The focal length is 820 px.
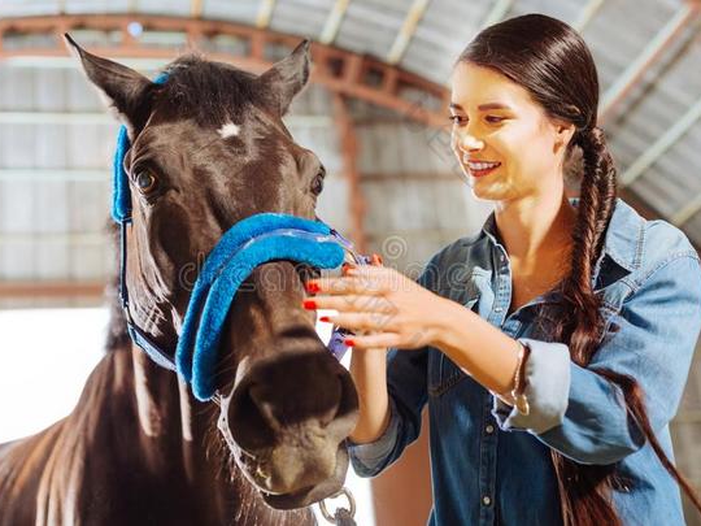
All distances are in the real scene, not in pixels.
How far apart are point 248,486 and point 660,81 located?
7.49m

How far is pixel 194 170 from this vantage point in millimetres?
1305

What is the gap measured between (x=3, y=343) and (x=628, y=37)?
6164 mm

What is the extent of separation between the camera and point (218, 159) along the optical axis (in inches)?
51.7

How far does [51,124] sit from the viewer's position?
26.8 ft

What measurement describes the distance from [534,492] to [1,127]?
7.96 metres

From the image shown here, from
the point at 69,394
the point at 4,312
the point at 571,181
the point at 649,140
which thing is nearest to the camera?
the point at 571,181

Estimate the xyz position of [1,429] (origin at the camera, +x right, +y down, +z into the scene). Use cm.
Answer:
(-243, 116, 565)

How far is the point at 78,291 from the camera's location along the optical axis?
7714mm

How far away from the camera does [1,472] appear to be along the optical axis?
6.50ft

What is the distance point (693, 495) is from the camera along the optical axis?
3.67ft

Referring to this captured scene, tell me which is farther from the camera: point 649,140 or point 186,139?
point 649,140

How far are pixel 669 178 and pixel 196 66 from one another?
805cm

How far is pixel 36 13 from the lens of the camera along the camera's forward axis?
8.05 m

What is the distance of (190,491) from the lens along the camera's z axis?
151cm

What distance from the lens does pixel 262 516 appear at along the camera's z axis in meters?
1.53

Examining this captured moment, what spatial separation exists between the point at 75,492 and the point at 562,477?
919 millimetres

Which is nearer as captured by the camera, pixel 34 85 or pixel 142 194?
pixel 142 194

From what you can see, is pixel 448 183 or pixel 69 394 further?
pixel 448 183

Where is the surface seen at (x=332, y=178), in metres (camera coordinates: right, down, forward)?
(-0.18, -0.88, 8.56)

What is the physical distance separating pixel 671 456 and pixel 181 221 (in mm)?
816

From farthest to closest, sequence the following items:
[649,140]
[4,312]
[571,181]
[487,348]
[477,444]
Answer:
[649,140] > [4,312] > [571,181] > [477,444] > [487,348]

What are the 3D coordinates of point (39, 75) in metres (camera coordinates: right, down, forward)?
(-3.16, -1.90, 8.26)
